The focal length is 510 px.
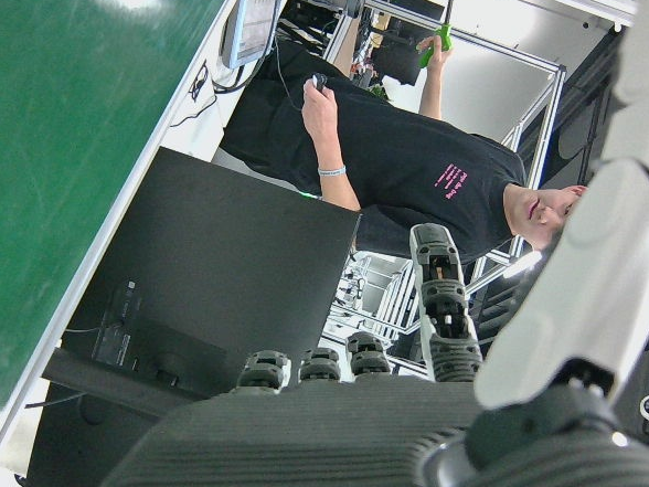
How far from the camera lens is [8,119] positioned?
17.3cm

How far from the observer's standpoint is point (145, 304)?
64.4 cm

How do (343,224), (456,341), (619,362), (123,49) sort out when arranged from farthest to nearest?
(343,224) > (123,49) > (456,341) > (619,362)

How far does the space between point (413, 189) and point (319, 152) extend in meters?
0.251

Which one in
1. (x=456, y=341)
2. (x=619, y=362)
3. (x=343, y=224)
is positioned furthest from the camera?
(x=343, y=224)

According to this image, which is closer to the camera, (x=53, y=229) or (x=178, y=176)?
(x=53, y=229)

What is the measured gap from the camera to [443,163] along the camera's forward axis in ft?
4.192

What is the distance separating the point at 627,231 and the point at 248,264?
22.67 inches

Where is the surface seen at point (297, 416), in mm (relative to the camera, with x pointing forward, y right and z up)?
(88, -5, -30)

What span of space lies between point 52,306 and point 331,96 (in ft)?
3.361

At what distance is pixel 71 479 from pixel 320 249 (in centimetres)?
45.0

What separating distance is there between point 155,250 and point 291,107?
81.9 cm

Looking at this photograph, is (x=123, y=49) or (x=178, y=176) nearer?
(x=123, y=49)

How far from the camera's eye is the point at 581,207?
0.250 ft

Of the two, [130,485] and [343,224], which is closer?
[130,485]

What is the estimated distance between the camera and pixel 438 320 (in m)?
0.193

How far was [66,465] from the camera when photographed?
672 mm

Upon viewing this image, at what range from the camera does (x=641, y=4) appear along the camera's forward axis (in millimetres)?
80

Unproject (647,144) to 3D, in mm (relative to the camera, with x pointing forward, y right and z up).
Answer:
(71, 45, 14)

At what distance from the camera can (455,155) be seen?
129.1 centimetres

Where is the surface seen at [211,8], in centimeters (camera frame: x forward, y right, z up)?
(31.6, -6.9, 14.4)

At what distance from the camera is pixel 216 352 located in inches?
24.90

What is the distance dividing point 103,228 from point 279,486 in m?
0.241
